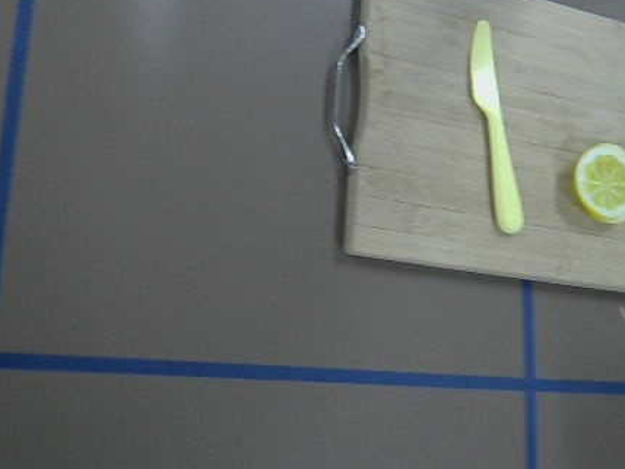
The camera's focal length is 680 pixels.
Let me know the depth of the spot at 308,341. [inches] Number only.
19.4
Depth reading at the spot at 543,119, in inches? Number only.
22.1
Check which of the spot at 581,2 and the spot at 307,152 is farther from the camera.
spot at 581,2
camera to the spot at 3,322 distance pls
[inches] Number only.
17.0
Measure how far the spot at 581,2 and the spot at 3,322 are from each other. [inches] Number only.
21.4
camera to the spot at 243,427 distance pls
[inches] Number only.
18.6
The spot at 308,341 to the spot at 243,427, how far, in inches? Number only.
2.9
